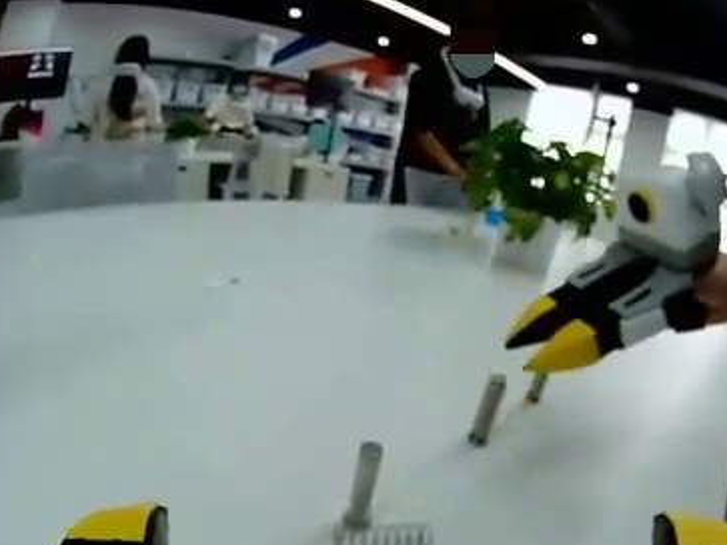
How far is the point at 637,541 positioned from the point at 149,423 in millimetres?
347

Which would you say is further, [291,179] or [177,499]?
[291,179]

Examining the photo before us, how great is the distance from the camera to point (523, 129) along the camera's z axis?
87.5cm

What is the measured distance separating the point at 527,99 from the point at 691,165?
5.785 metres

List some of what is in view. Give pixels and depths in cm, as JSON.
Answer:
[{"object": "pin", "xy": [487, 407], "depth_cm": 28.0}]

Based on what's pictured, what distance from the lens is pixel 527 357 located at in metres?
0.455

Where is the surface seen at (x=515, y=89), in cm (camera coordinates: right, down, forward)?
(201.0, -260.0, 523.9)

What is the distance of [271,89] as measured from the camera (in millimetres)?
5016

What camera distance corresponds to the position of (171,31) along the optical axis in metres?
4.090

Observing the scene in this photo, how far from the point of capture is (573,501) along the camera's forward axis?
0.234 m

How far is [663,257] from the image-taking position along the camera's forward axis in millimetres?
244

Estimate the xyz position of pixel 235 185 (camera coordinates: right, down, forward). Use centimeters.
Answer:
(-89.5, -61.2, 282.4)

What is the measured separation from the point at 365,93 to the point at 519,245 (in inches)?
193.69

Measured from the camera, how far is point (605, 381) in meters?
0.421

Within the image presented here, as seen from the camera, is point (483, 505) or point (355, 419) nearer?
point (483, 505)

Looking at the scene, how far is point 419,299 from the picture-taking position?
1.953 feet

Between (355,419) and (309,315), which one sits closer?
(355,419)

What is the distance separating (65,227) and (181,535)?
77.8 centimetres
